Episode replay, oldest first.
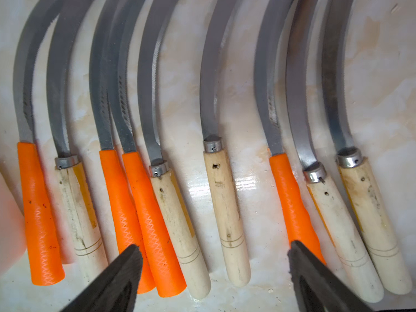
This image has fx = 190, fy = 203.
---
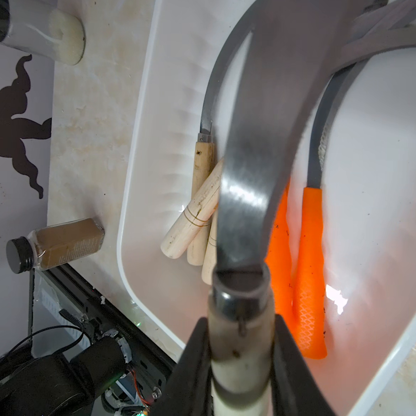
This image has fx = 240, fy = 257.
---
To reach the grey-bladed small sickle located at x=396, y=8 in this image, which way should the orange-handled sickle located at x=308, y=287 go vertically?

up

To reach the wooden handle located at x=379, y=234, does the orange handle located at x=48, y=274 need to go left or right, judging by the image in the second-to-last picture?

right

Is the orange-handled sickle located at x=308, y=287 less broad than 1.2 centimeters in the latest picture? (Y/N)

N

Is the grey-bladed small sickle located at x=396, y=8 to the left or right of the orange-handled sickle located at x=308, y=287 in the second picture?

right

